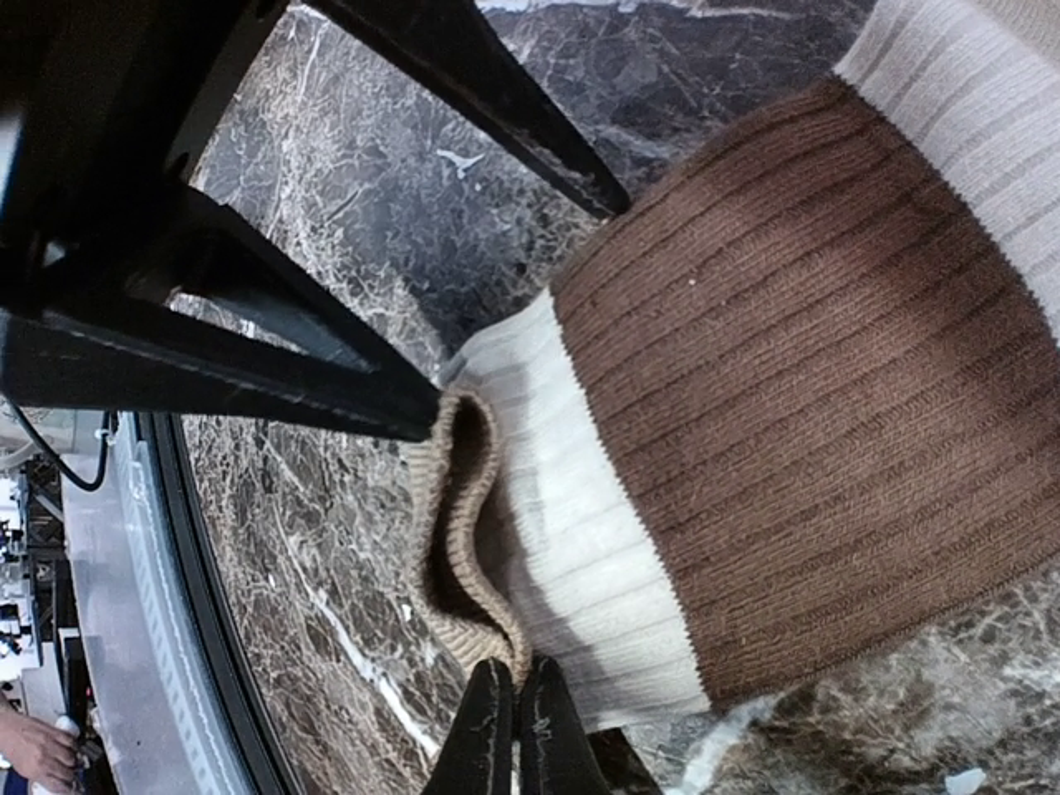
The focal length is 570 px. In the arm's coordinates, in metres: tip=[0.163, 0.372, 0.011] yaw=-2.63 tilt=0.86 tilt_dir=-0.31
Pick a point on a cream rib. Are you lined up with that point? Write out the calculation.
Cream rib: pixel (580, 570)
Spot straight below the gripper: (519, 685)
Error right in the picture ≈ 0.014 m
Error up in the picture ≈ 0.023 m
Picture right, in the arm's axes = (cos(yaw), sin(yaw)) = (cos(-2.63), sin(-2.63)) = (-0.872, -0.490)
Picture up, in the arm's axes = (-sin(yaw), cos(yaw)) = (0.490, -0.872)
Move = error right · picture right + error up · picture up = 0.014 · (-0.872, -0.490) + 0.023 · (0.490, -0.872) = (-0.001, -0.027) m
New position = tip + move = (0.163, 0.372) + (-0.001, -0.027) = (0.162, 0.345) m
Length of the move = √((-0.001)² + (-0.027)²) = 0.027 m
Lined up (within 0.02 m)? 0.027 ≥ 0.02, so no
